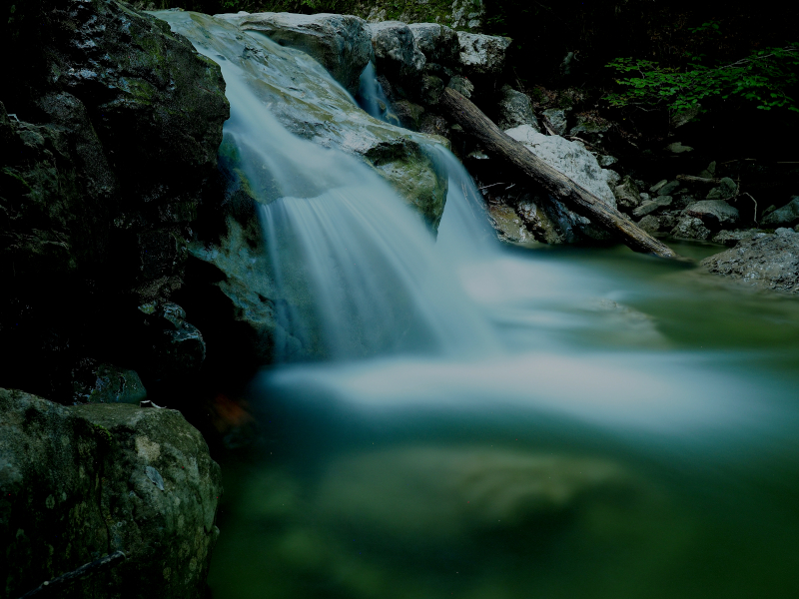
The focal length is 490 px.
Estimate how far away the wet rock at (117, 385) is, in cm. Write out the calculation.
Edges: (89, 393), (146, 393)
True span ≈ 31.3 cm
Span in pixels = 146 − 89 = 57 px
Depth = focal length × true span ÷ span in pixels = 490 × 31.3 ÷ 57 = 269.1 cm
